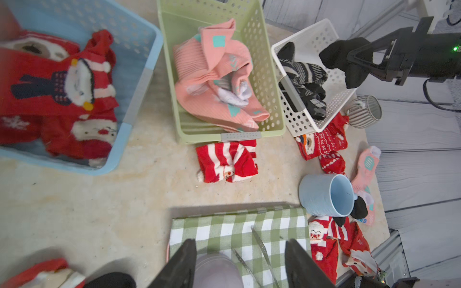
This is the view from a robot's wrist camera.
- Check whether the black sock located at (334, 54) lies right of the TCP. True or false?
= true
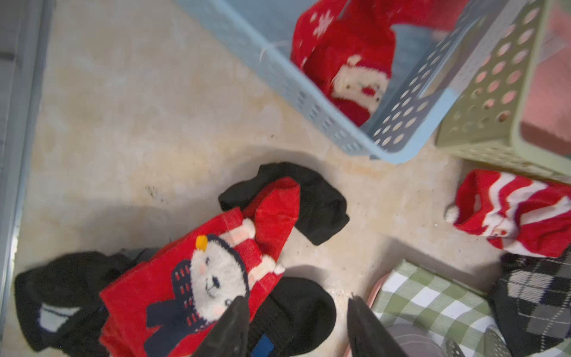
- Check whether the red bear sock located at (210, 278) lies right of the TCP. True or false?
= false
